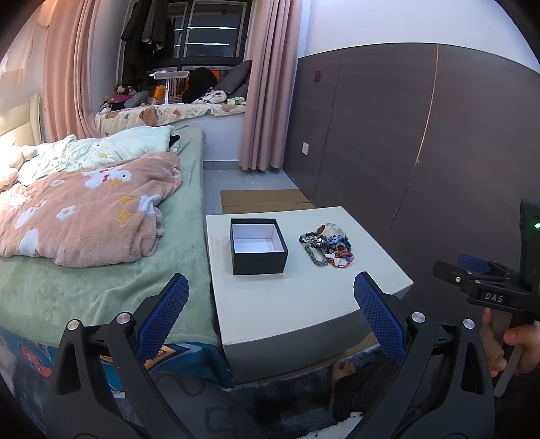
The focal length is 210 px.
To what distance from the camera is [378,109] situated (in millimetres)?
859

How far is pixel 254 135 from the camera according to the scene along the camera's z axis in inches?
70.03

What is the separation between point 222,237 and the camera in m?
0.496

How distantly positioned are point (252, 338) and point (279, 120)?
6.094 ft

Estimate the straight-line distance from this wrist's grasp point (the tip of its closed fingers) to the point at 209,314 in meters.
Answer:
0.262

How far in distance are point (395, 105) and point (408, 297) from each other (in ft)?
2.934

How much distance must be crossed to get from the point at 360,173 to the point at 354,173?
4.5 centimetres

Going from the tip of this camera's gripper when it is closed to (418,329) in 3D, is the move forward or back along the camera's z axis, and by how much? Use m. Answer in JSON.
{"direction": "back", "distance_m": 0.073}

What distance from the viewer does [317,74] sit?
1.330 metres

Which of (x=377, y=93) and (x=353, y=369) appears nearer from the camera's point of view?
(x=353, y=369)

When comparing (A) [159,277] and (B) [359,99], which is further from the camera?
(B) [359,99]

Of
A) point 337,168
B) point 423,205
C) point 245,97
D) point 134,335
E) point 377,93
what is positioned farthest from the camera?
point 245,97

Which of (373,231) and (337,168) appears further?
(337,168)

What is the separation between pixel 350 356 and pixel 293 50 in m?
2.196

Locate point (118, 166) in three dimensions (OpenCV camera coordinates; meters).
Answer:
(-0.528, -0.173, 0.568)

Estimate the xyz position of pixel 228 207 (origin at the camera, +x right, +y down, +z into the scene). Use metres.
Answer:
(-0.293, -0.066, 1.464)

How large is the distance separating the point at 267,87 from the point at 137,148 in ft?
4.148

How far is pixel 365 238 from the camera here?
1.817ft

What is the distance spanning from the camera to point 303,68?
1.523 m

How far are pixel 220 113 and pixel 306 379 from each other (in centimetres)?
199.8

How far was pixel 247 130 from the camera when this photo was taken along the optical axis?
5.682 feet

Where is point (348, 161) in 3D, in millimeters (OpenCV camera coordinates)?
(473, -332, 1160)

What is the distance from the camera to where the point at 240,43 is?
2051 millimetres

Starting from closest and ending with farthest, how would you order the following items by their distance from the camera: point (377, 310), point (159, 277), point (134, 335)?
point (134, 335), point (377, 310), point (159, 277)

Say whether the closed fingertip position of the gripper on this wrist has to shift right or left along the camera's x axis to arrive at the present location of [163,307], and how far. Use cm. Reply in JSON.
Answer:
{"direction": "left", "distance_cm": 5.1}

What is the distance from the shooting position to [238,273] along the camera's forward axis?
40.1 cm

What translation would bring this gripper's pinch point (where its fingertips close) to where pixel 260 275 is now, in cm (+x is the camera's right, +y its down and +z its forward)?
(-2.0, 8.6, 28.2)
